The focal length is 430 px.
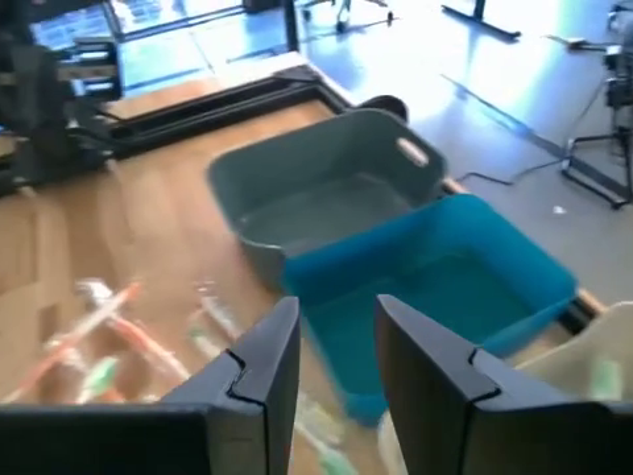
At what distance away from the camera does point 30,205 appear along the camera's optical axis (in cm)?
51.2

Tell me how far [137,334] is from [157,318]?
0.02 m

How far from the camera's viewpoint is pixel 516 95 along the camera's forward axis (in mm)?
2210

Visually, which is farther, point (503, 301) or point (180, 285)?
point (180, 285)

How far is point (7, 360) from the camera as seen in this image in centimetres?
36.0

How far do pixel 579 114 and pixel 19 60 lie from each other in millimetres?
2313

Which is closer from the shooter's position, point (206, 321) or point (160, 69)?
point (206, 321)

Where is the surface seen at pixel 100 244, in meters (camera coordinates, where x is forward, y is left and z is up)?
(0.455, 0.234, -0.008)

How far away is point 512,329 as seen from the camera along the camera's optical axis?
274mm

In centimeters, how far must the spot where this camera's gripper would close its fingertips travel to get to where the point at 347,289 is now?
27.3

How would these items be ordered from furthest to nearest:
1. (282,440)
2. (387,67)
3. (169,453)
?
(387,67) → (282,440) → (169,453)

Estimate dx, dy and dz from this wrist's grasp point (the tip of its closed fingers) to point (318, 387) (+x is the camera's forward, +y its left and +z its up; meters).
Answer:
(0.214, 0.006, -0.095)

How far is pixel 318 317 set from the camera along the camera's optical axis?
36.9 cm

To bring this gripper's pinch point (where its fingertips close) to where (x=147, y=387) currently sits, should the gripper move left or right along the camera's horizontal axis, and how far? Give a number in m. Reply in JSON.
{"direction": "left", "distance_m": 0.142}

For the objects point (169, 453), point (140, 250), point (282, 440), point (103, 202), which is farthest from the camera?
point (103, 202)

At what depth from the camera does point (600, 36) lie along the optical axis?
2.58 metres

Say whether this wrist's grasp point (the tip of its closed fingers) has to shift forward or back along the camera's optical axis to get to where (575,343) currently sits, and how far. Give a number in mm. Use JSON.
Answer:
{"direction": "forward", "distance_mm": 166}

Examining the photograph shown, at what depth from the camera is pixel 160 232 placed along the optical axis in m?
0.46

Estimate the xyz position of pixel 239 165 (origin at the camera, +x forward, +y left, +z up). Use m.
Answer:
(0.430, 0.078, 0.072)

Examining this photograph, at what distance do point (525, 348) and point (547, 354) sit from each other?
5.6 cm

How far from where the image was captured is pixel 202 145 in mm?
579

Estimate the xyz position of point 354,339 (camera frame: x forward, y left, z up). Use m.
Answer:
(0.353, -0.031, -0.084)

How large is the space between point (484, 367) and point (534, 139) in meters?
2.17

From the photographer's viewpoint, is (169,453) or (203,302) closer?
(169,453)

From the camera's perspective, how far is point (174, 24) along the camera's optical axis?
311.0 centimetres

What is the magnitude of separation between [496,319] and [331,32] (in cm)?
307.4

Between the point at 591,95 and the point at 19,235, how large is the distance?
2505mm
